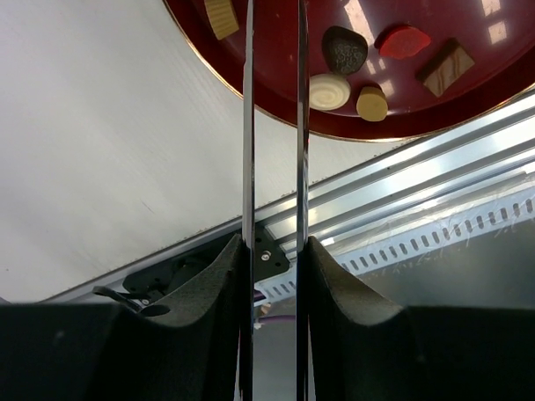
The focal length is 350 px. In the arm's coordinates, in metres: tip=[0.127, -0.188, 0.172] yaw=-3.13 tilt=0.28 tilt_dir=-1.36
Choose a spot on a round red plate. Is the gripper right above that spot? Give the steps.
Round red plate: pixel (509, 29)
Going straight down, the gripper lands at: (286, 124)
Gap right in the picture ≈ 0.152 m
Gap up in the picture ≈ 0.066 m
Picture right, in the arm's axes = (cos(yaw), sin(yaw)) = (cos(-3.13), sin(-3.13)) = (-1.000, -0.012)
Picture up, in the arm's axes = (-sin(yaw), cos(yaw)) = (0.012, -1.000)
Move = gap right × picture right + gap up × picture up = 0.152 × (-1.000, -0.012) + 0.066 × (0.012, -1.000) = (-0.151, -0.068) m
Goal = tip + move = (0.127, -0.188) + (-0.151, -0.068) = (-0.024, -0.256) m
Length of the move = √((-0.151)² + (-0.068)²) = 0.166 m
Lined up (within 0.02 m)? 0.166 ≥ 0.02, so no
